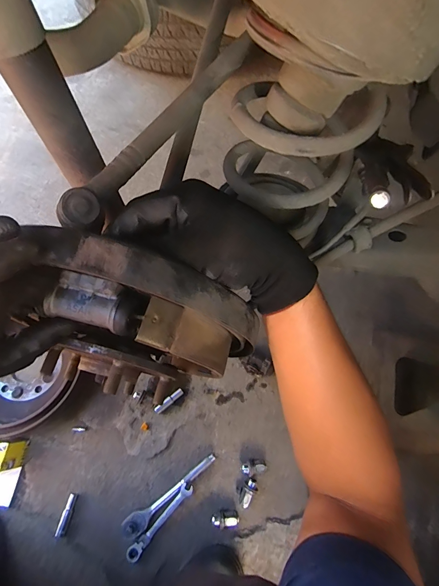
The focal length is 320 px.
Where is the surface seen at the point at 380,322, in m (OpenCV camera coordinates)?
(0.369, 0.068, 0.738)

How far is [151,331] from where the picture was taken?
25.3cm

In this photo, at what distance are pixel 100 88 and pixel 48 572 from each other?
122.4 centimetres

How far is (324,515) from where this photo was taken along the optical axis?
260 mm

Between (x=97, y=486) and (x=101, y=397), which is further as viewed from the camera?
(x=101, y=397)

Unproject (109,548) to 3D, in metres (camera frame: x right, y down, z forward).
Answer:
(-0.192, 0.448, 0.564)

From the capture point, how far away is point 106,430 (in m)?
0.64

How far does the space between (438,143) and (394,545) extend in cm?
47.6

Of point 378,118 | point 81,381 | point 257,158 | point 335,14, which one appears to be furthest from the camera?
point 81,381

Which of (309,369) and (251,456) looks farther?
(251,456)

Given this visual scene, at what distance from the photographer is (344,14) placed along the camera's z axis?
0.17 meters

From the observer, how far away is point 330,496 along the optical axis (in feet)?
0.89

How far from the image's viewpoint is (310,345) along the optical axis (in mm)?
263

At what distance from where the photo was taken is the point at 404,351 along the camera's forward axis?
0.65m

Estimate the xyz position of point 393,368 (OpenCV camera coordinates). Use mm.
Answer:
(354, 154, 655)

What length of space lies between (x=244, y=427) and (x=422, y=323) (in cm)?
46.1

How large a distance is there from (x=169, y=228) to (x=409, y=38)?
7.28 inches

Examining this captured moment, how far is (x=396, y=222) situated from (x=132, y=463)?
59.8 cm

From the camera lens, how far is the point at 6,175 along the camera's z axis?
91.6cm

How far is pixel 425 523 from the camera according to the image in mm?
589

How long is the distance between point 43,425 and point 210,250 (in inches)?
23.29

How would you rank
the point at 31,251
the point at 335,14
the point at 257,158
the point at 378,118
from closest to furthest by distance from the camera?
the point at 335,14 < the point at 31,251 < the point at 378,118 < the point at 257,158

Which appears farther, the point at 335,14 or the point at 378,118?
the point at 378,118
